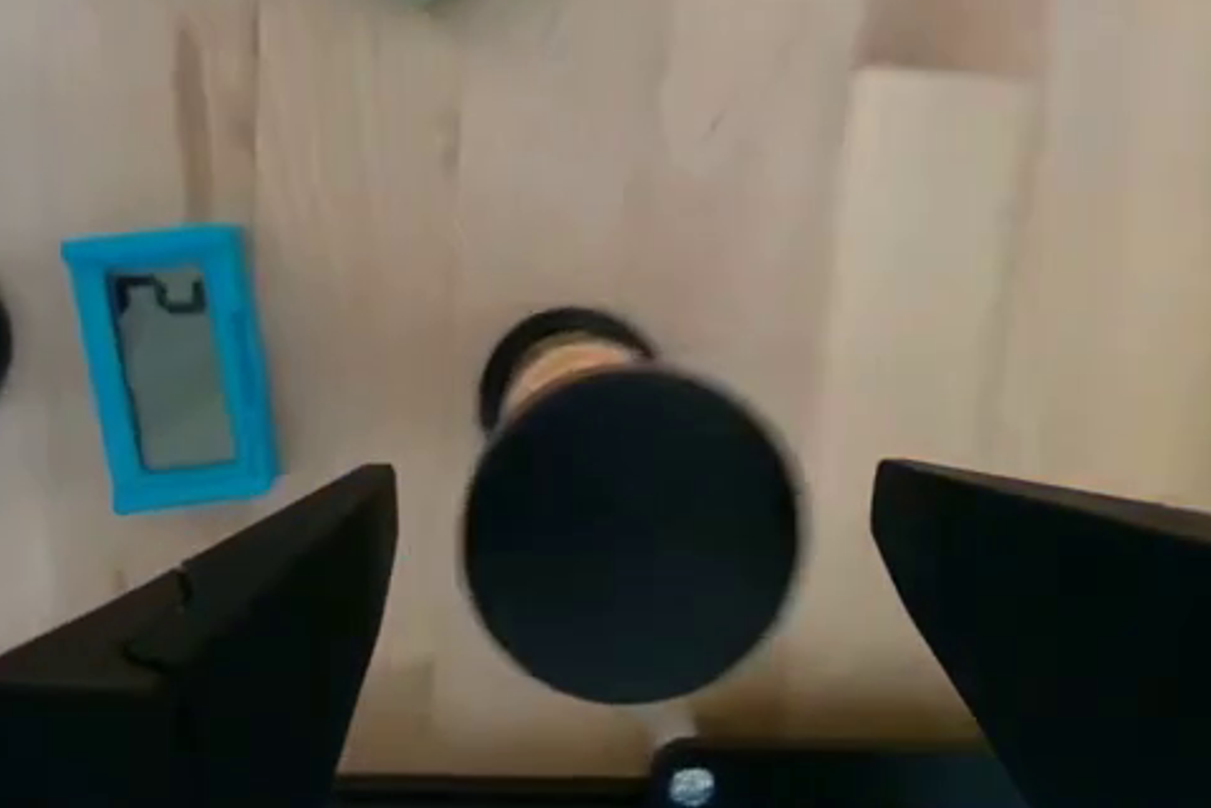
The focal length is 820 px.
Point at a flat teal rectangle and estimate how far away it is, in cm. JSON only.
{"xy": [167, 369], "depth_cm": 18.1}
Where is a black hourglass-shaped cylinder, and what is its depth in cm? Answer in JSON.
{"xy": [624, 516], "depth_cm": 9.9}
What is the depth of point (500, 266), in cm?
19.5
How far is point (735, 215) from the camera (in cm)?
19.7
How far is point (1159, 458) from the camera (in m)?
0.22
